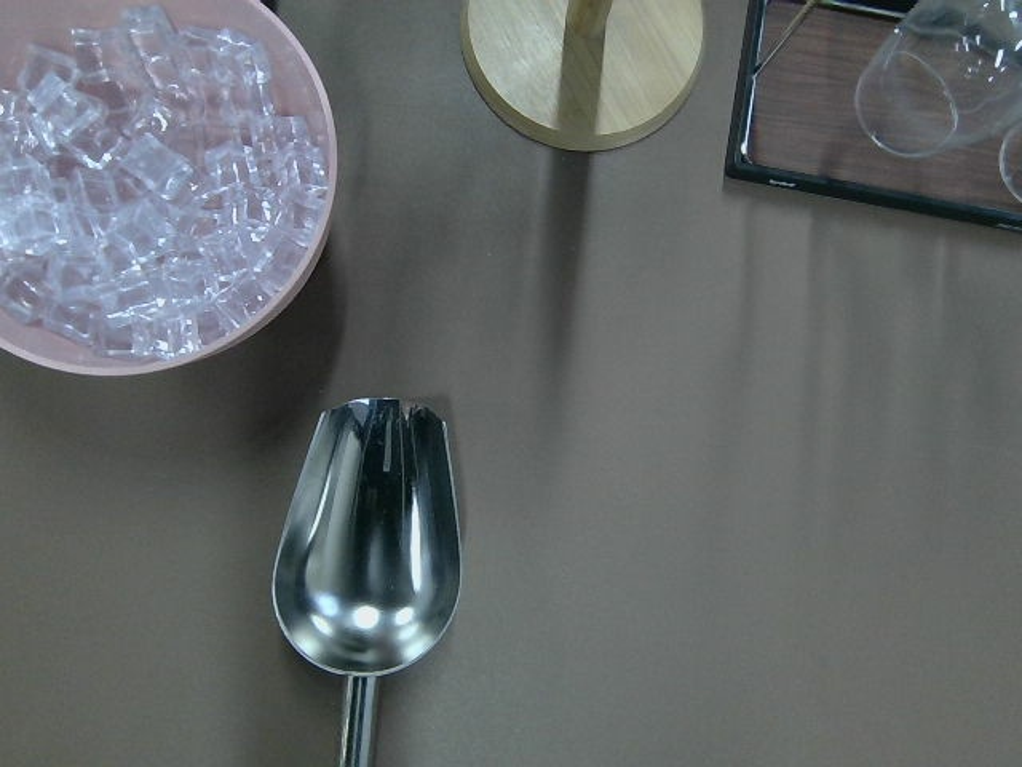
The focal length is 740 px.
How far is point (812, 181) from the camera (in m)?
0.448
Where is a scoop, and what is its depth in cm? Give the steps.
Location: (368, 571)
Endpoints: (273, 582), (459, 582)
Span in the image = 459 − 273 = 186 px
Physical span ≈ 9.6 cm
Distance from the camera = focal length × physical span ÷ span in the image = 740 × 9.6 ÷ 186 = 38.2 cm
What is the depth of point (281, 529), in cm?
42.3
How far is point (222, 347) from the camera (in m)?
0.338
